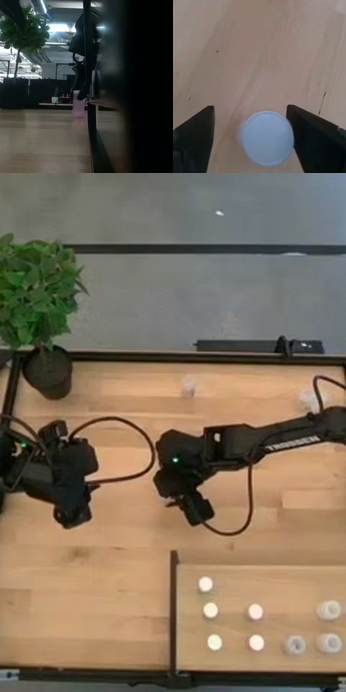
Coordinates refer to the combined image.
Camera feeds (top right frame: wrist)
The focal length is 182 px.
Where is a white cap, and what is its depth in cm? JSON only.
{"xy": [267, 138], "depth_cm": 8.8}
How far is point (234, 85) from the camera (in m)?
0.156
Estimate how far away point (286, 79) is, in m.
0.161
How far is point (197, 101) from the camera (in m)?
0.151
